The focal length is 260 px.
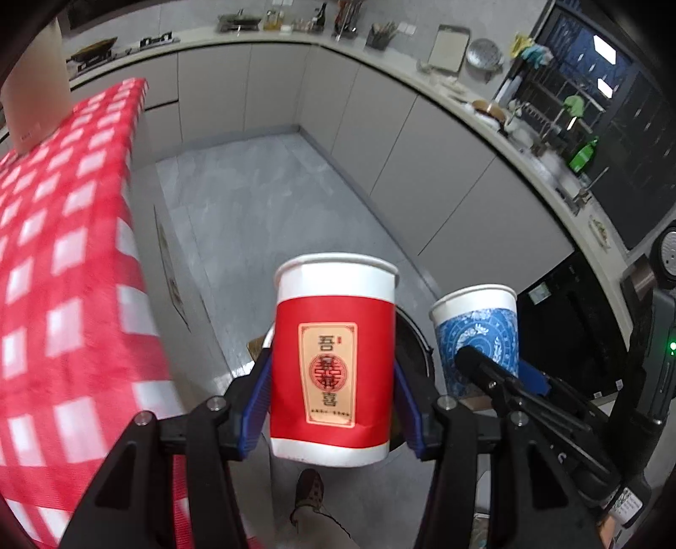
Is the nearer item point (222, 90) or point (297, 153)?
point (222, 90)

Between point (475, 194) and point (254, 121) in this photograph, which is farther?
point (254, 121)

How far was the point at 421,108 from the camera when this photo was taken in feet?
2.787

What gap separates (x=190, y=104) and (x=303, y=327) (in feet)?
5.634

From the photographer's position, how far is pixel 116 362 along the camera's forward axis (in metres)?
0.087

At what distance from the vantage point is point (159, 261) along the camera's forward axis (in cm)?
26.2

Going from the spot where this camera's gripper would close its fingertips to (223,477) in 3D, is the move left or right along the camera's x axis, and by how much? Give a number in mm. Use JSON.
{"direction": "left", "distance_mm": 25}

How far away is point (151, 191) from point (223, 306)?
743mm

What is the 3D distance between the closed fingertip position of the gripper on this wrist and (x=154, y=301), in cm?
16.1

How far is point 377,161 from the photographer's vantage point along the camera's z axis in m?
1.224

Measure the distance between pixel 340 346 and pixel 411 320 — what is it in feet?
1.018

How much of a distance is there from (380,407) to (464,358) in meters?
0.082

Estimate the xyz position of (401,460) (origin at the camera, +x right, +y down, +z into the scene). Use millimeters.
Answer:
(292, 705, 852)

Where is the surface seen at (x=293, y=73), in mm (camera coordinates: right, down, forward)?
(-239, -1406, 1252)

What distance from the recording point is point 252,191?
1348 millimetres

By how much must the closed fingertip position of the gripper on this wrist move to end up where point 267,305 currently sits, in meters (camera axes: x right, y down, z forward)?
(-0.260, 0.041, 0.925)

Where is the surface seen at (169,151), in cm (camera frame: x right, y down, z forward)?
(-106.7, -90.4, 130.0)

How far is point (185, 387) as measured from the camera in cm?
17.4

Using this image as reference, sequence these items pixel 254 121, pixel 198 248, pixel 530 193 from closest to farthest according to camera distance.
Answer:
pixel 530 193 < pixel 198 248 < pixel 254 121

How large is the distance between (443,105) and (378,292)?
3.458 ft

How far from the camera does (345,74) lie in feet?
3.500

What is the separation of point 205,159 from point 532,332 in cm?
201.3

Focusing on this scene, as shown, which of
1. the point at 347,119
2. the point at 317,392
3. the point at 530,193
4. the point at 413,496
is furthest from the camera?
the point at 347,119

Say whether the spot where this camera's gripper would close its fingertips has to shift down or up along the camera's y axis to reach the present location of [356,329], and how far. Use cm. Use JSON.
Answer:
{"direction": "up", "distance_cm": 2.0}

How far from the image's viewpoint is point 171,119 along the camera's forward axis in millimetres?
1108

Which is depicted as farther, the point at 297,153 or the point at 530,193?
the point at 297,153

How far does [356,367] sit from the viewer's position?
0.088 meters
